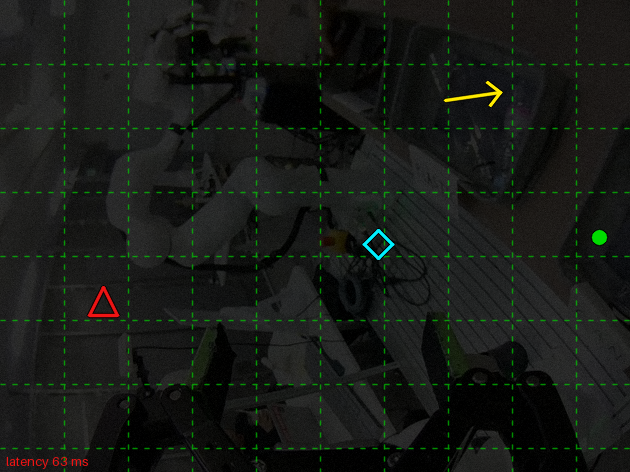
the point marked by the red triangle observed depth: 323.4cm
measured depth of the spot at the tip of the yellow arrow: 50.0cm
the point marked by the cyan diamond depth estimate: 105.3cm
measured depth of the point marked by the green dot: 36.8cm
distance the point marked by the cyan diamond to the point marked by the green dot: 71.1cm
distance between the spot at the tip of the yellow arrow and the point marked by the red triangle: 378.5cm
